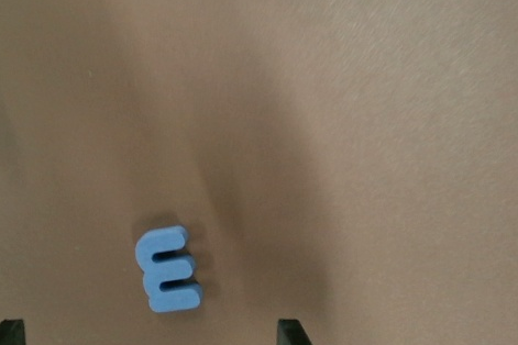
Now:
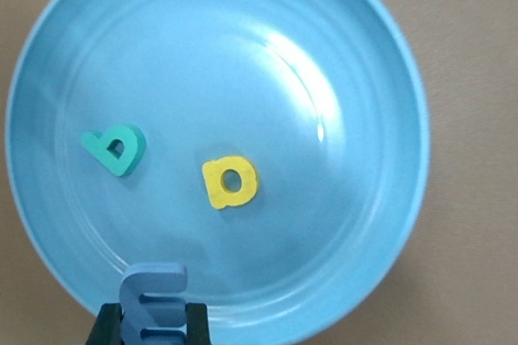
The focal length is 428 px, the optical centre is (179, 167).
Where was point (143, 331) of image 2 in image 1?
moved
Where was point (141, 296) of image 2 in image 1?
moved
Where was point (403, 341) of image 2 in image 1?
out of view
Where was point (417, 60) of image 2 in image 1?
out of view
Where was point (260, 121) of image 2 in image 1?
out of view
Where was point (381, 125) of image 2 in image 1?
out of view
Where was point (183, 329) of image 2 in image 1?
on the gripper
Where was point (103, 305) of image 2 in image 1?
on the gripper
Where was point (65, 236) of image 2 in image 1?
out of view
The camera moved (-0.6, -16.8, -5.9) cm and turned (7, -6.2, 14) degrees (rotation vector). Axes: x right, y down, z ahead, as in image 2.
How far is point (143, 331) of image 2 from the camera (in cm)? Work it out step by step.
Match in image 1: it moved, so can't triangulate
Estimated depth ≈ 14.9 cm
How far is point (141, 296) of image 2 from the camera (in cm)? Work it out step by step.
Match in image 1: it moved, so can't triangulate
Estimated depth ≈ 14.8 cm
